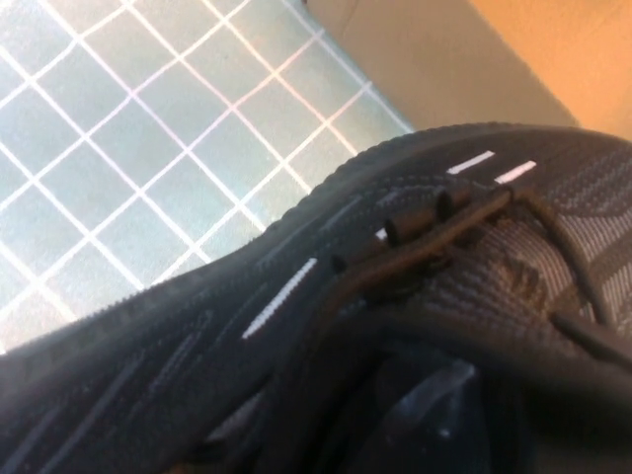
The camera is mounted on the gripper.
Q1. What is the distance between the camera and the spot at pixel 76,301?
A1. 39.2 cm

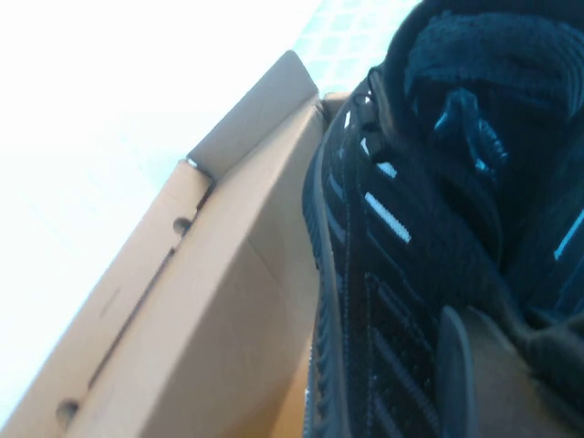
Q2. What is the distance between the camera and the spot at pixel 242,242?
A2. 34.1 cm

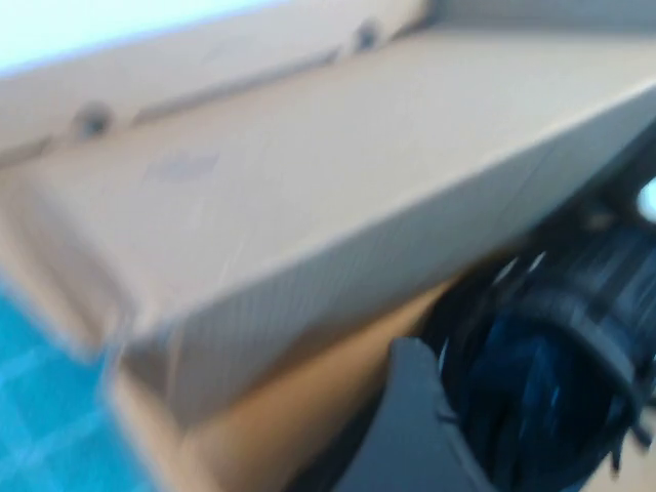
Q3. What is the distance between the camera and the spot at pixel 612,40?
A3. 30.8 cm

